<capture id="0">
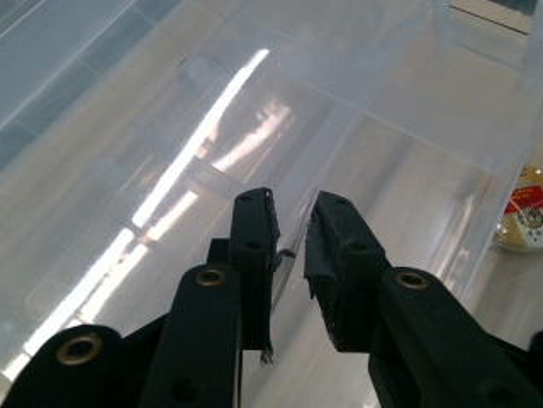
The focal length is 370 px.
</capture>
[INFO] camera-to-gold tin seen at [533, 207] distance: 28.2 cm
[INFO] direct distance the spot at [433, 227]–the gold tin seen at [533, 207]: 7.1 cm
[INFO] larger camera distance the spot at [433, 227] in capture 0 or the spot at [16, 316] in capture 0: the spot at [433, 227] in capture 0
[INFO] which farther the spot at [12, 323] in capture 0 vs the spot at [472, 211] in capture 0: the spot at [472, 211] in capture 0
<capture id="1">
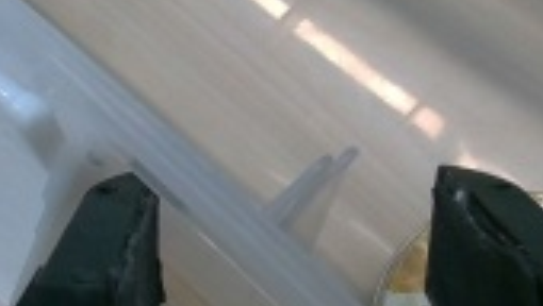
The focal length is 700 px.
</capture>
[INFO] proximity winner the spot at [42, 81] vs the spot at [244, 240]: the spot at [42, 81]
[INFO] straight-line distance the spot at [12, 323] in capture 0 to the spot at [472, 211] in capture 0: 36.8 cm
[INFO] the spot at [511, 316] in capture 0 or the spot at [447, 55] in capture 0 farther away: the spot at [447, 55] in capture 0
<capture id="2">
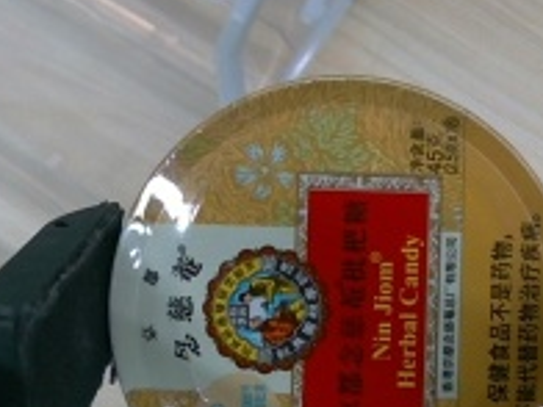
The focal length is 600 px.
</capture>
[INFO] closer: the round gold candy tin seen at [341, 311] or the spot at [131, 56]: the round gold candy tin seen at [341, 311]
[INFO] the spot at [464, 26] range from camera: 29.7 cm
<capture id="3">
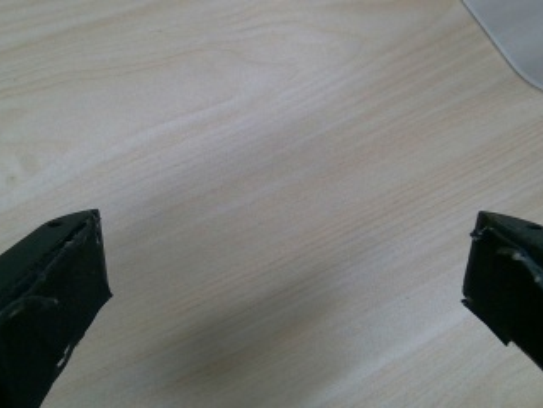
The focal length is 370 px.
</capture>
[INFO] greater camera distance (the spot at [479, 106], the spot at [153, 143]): the spot at [479, 106]
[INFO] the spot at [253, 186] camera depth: 15.2 cm
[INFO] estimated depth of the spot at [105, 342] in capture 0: 5.8 cm
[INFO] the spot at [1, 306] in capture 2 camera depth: 6.4 cm
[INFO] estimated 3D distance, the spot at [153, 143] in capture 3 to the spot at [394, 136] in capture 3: 10.5 cm
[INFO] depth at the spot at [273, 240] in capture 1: 18.2 cm
